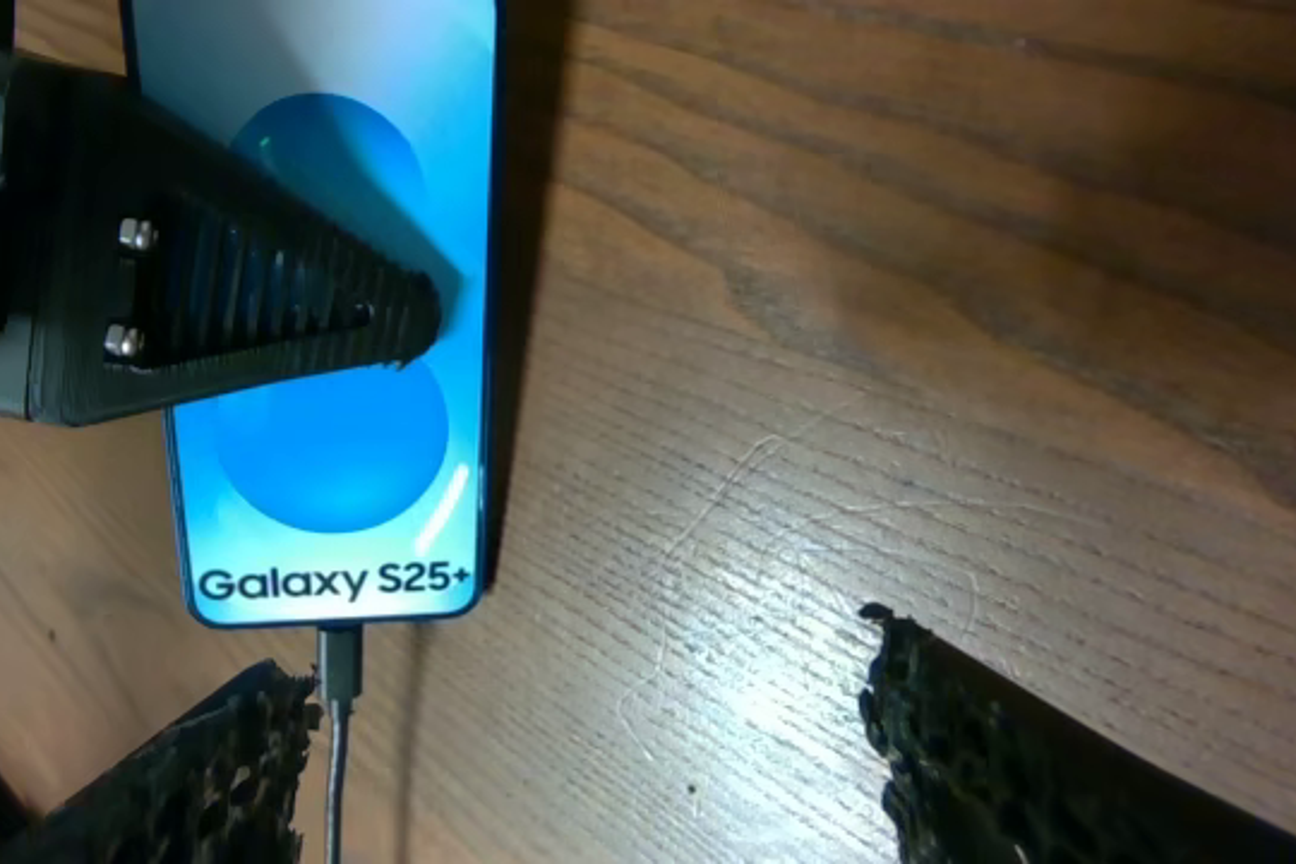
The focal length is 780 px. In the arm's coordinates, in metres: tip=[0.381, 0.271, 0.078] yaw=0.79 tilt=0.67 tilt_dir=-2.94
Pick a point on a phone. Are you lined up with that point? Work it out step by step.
Phone: pixel (327, 466)
Where the gripper would land, going straight down: (781, 565)
Offset right in the image ≈ -0.096 m
Offset up in the image ≈ 0.019 m
Image right, in the arm's axes = (cos(yaw), sin(yaw)) = (cos(0.79), sin(0.79)) = (0.704, 0.710)
Image up, in the arm's axes = (-sin(yaw), cos(yaw)) = (-0.710, 0.704)
Move = offset right * image right + offset up * image up = -0.096 * (0.704, 0.710) + 0.019 * (-0.710, 0.704) = (-0.081, -0.055) m
Target = tip + move = (0.381, 0.271) + (-0.081, -0.055) = (0.300, 0.216) m
Length of the move = sqrt((-0.081)^2 + (-0.055)^2) = 0.098 m
Lined up (within 0.02 m)? 0.098 >= 0.02, so no
